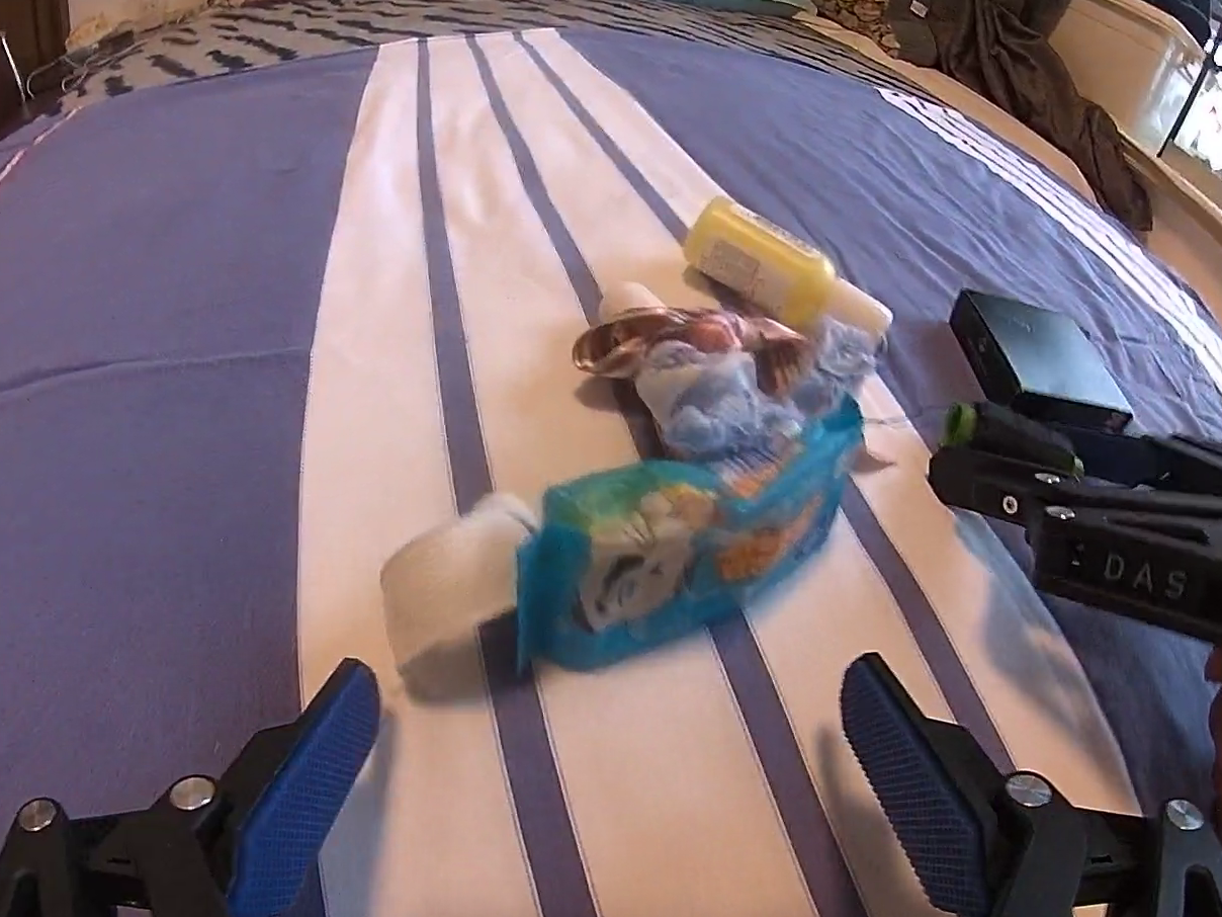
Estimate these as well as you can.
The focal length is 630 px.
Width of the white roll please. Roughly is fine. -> About 20 millimeters.
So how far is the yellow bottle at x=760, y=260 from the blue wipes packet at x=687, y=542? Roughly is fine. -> About 139 millimeters.
